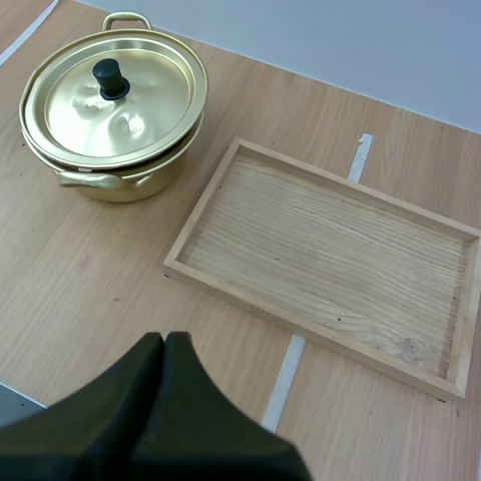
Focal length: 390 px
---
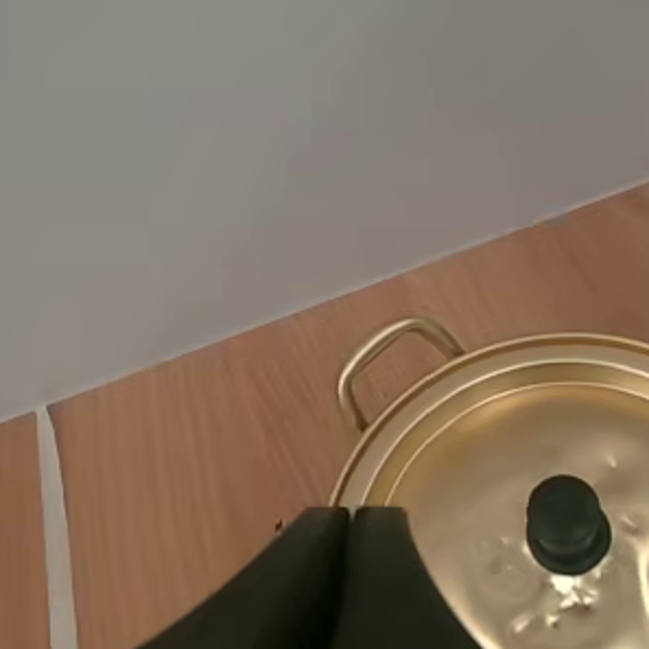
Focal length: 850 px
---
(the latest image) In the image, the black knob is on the right.
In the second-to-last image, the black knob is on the left.
